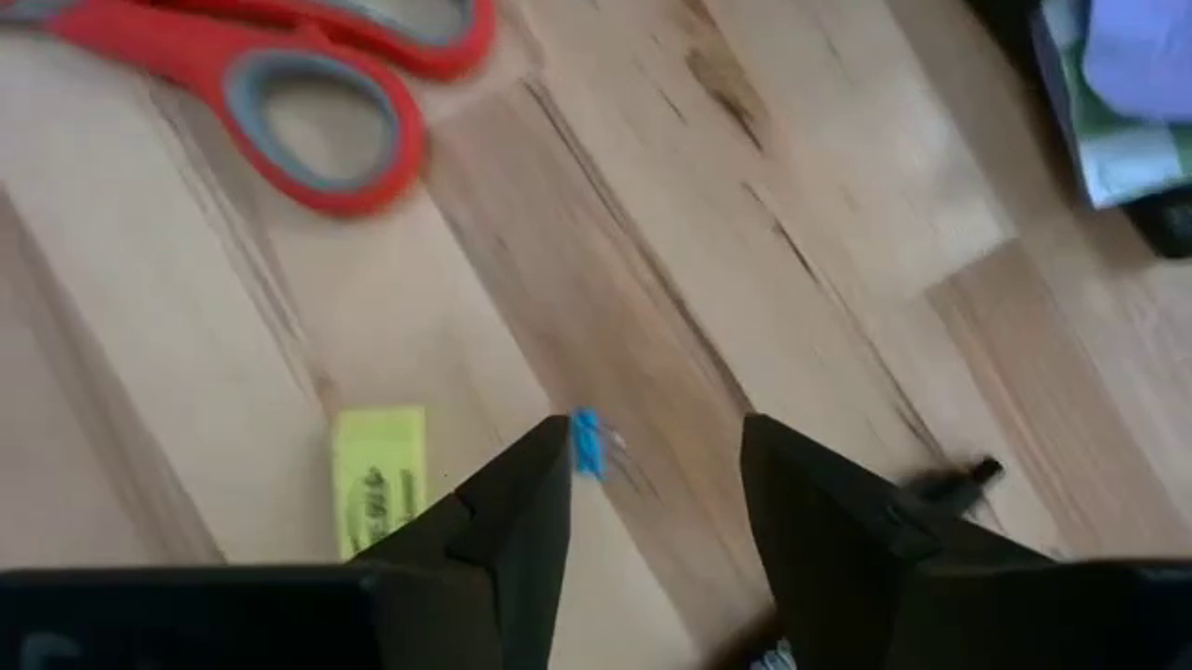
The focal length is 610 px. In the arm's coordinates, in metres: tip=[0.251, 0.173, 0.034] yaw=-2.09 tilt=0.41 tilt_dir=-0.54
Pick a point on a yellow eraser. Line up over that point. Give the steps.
Yellow eraser: pixel (379, 458)
Going straight down, the gripper lands at: (647, 417)
Offset right in the picture ≈ -0.066 m
Offset up in the picture ≈ -0.010 m
Picture right, in the arm's axes = (cos(yaw), sin(yaw)) = (cos(-2.09), sin(-2.09)) = (-0.496, -0.868)
Picture up, in the arm's axes = (-sin(yaw), cos(yaw)) = (0.868, -0.496)
Move = offset right × picture right + offset up × picture up = -0.066 × (-0.496, -0.868) + (-0.010) × (0.868, -0.496) = (0.024, 0.062) m
New position = tip + move = (0.251, 0.173) + (0.024, 0.062) = (0.275, 0.235) m
Length of the move = √(0.024² + 0.062²) = 0.066 m
Lined up before moving (within 0.02 m)? 0.066 ≥ 0.02, so no
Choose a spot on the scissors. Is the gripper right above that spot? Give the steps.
Scissors: pixel (216, 45)
Going straight down, the gripper lands at: (647, 417)
Offset right in the picture ≈ -0.104 m
Offset up in the picture ≈ 0.088 m
Picture right, in the arm's axes = (cos(yaw), sin(yaw)) = (cos(-2.09), sin(-2.09)) = (-0.496, -0.868)
Picture up, in the arm's axes = (-sin(yaw), cos(yaw)) = (0.868, -0.496)
Move = offset right × picture right + offset up × picture up = -0.104 × (-0.496, -0.868) + 0.088 × (0.868, -0.496) = (0.128, 0.047) m
New position = tip + move = (0.251, 0.173) + (0.128, 0.047) = (0.379, 0.220) m
Length of the move = √(0.128² + 0.047²) = 0.136 m
Lined up (within 0.02 m)? 0.136 ≥ 0.02, so no
